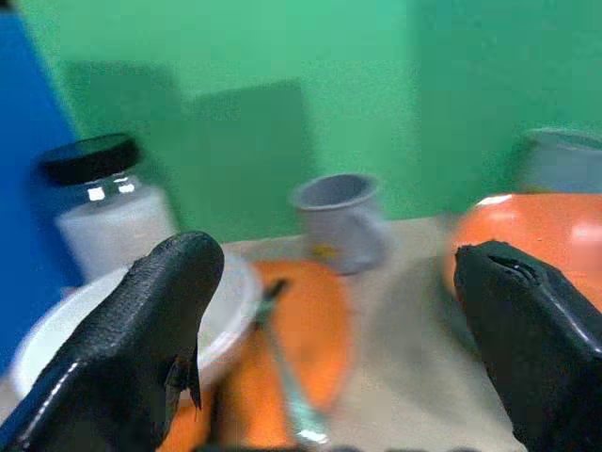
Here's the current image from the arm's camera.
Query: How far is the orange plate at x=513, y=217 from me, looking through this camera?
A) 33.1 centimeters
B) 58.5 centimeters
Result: A
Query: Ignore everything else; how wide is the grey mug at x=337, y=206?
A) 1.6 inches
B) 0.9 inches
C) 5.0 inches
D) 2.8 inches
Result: D
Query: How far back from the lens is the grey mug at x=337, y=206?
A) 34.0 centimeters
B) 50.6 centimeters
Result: A
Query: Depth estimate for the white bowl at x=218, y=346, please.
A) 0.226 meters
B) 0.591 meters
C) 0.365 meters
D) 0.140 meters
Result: A
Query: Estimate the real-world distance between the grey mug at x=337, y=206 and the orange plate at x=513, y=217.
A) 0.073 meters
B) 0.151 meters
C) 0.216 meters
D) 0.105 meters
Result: B
